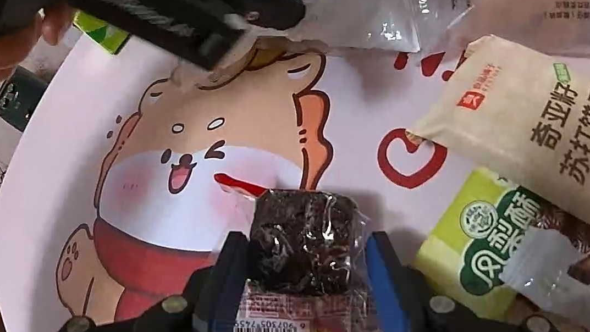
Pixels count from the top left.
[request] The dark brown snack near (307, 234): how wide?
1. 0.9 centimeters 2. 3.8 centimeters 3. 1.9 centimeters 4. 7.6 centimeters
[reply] 2. 3.8 centimeters
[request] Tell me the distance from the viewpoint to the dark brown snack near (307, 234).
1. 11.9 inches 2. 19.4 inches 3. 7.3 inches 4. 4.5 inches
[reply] 4. 4.5 inches
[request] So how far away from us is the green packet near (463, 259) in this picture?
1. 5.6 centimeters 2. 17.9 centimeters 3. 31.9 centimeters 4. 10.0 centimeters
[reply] 4. 10.0 centimeters
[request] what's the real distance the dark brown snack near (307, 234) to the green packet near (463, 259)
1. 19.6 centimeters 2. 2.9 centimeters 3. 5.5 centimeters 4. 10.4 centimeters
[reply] 3. 5.5 centimeters
